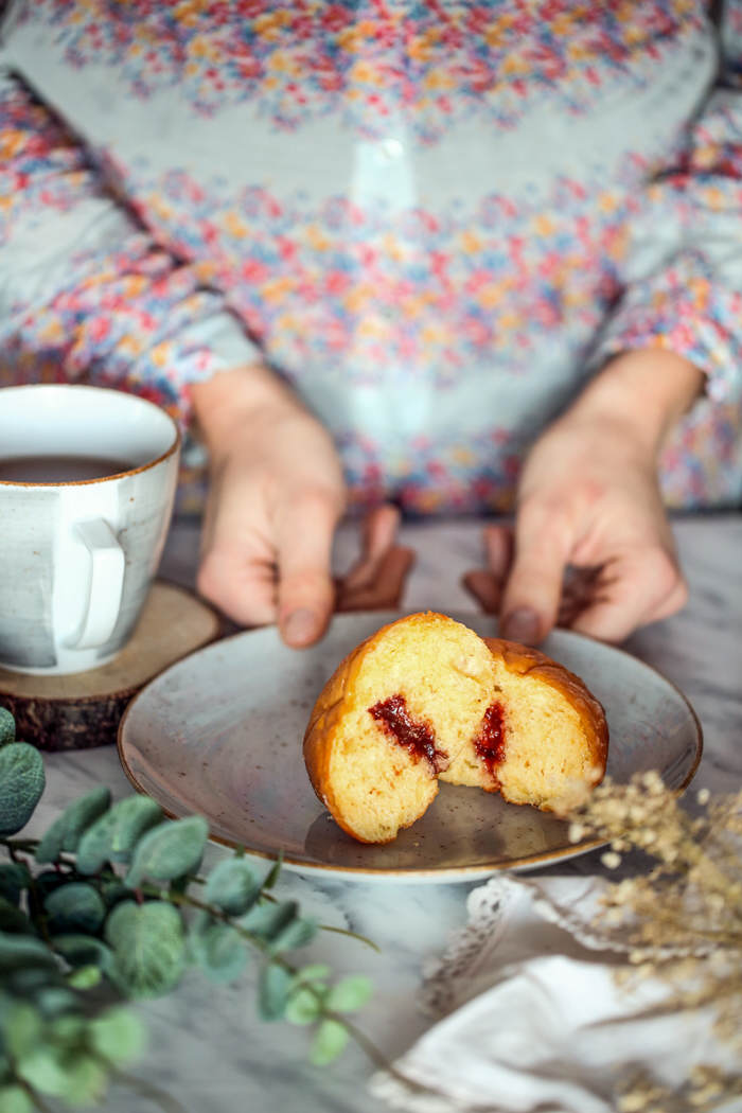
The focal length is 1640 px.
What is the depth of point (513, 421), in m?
0.835
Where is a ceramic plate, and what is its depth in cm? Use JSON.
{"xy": [275, 802], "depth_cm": 57.5}
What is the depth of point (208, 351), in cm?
75.3
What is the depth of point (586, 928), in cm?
52.0
